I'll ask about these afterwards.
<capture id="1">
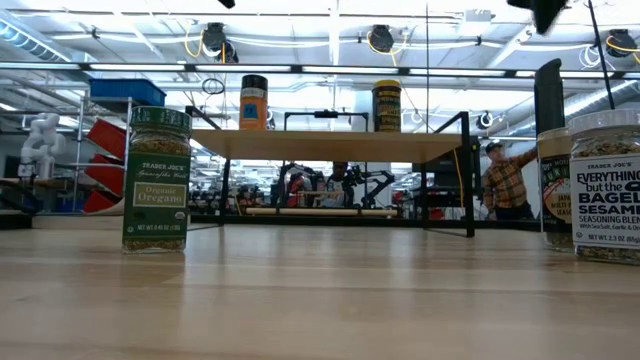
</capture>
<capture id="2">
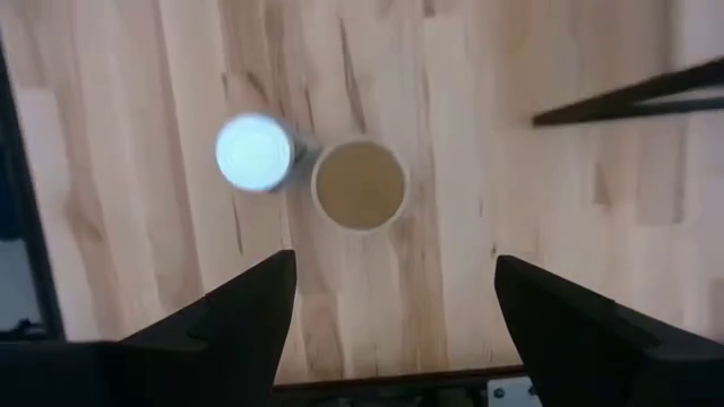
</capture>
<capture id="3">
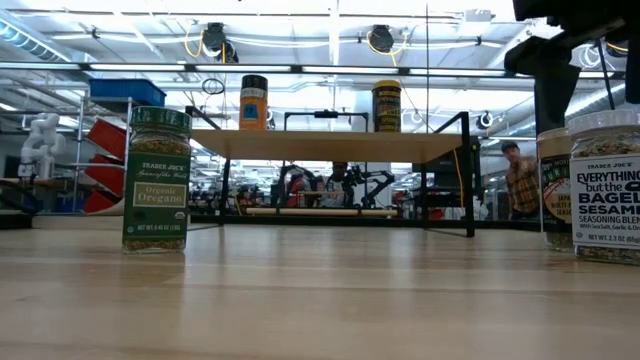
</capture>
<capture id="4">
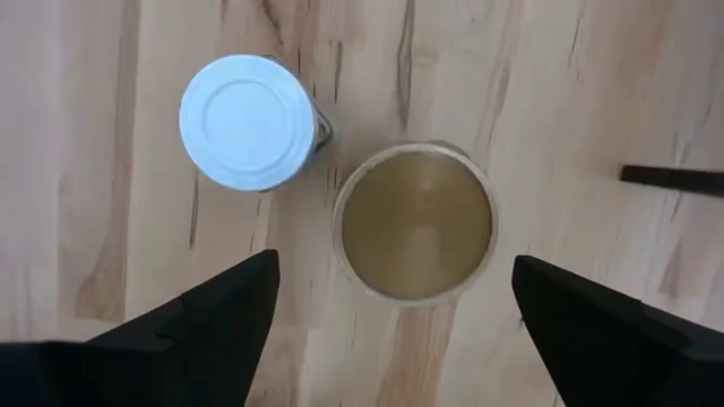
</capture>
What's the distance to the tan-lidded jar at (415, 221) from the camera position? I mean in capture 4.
Measured from the camera, the tan-lidded jar at (415, 221) is 12.6 centimeters away.
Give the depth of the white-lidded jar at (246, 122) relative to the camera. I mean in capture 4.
The picture puts the white-lidded jar at (246, 122) at a depth of 12.0 centimeters.
